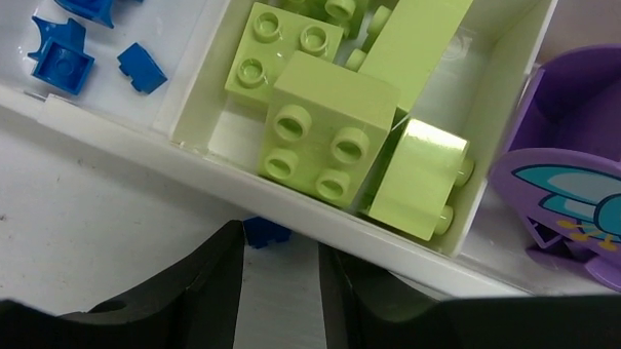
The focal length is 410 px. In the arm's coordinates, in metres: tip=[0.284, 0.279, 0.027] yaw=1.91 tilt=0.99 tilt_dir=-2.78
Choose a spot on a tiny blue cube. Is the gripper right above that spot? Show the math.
Tiny blue cube: at (265, 231)
Spot straight below the gripper: (280, 227)
Error right in the image ≈ -0.006 m
Error up in the image ≈ -0.001 m
Image right, in the arm's axes = (cos(yaw), sin(yaw)) = (cos(1.91), sin(1.91)) = (-0.333, 0.943)
Image up, in the arm's axes = (-sin(yaw), cos(yaw)) = (-0.943, -0.333)
Move = error right × image right + error up × image up = -0.006 × (-0.333, 0.943) + (-0.001) × (-0.943, -0.333) = (0.003, -0.005) m
Goal = tip + move = (0.284, 0.279) + (0.003, -0.005) = (0.287, 0.274) m
Distance to move = √(0.003² + (-0.005)²) = 0.006 m
Lined up (within 0.02 m)? 0.006 < 0.02, so yes
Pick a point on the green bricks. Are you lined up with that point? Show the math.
Green bricks: at (323, 131)
Spot straight below the gripper: (280, 227)
Error right in the image ≈ 0.015 m
Error up in the image ≈ 0.025 m
Image right, in the arm's axes = (cos(yaw), sin(yaw)) = (cos(1.91), sin(1.91)) = (-0.333, 0.943)
Image up, in the arm's axes = (-sin(yaw), cos(yaw)) = (-0.943, -0.333)
Move = error right × image right + error up × image up = 0.015 × (-0.333, 0.943) + 0.025 × (-0.943, -0.333) = (-0.029, 0.006) m
Goal = tip + move = (0.284, 0.279) + (-0.029, 0.006) = (0.255, 0.285) m
Distance to move = √((-0.029)² + 0.006²) = 0.030 m
Lined up (within 0.02 m)? 0.030 ≥ 0.02, so no
